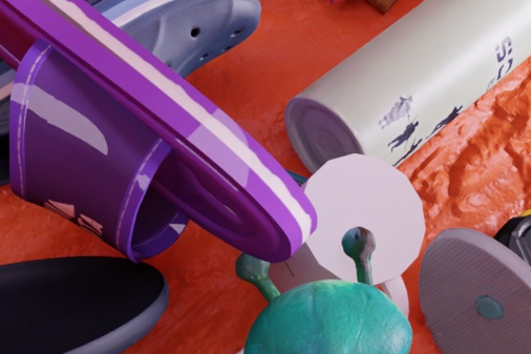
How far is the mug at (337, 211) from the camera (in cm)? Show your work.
Endpoints: (327, 161), (406, 315)
True span: about 10.3 cm
Apparent span = sqrt((406 - 327)^2 + (315 - 161)^2) = 173 px
Focal length: about 960 px
Distance from the camera = focal length * true span / apparent span = 960 * 10.3 / 173 = 57.2 cm
